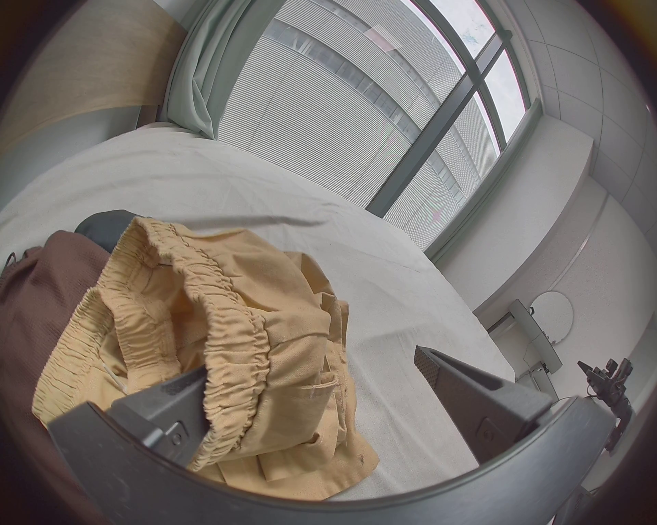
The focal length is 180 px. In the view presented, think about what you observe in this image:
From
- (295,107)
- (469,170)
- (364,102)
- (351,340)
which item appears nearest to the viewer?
(351,340)

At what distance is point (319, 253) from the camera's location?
40.9 centimetres

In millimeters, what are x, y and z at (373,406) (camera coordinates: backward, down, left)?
(-194, 193, -61)

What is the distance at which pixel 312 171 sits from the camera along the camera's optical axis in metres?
1.10

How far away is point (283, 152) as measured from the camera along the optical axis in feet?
3.12

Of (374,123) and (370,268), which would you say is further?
(374,123)

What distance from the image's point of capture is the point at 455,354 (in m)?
0.41

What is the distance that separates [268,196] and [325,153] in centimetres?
76.9

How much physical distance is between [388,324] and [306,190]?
0.67 meters

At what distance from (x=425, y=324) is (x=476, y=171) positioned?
2.00 meters

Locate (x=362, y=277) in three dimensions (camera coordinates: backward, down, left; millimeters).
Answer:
(-438, 36, -87)

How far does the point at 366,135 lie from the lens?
3.392ft

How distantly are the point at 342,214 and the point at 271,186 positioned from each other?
13.33 inches

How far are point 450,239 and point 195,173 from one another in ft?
7.41

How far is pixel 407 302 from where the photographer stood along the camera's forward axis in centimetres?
47.4

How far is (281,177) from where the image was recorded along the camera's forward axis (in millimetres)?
736

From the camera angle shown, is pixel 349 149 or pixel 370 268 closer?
pixel 370 268

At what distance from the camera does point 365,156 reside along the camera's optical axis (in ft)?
3.75

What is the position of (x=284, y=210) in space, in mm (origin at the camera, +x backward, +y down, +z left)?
(-476, -146, 120)

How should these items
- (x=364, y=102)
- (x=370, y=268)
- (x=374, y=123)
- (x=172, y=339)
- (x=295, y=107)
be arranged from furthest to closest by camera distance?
1. (x=374, y=123)
2. (x=364, y=102)
3. (x=295, y=107)
4. (x=370, y=268)
5. (x=172, y=339)

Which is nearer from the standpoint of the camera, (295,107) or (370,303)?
(370,303)

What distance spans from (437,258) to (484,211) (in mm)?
787

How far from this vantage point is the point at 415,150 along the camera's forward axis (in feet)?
3.85
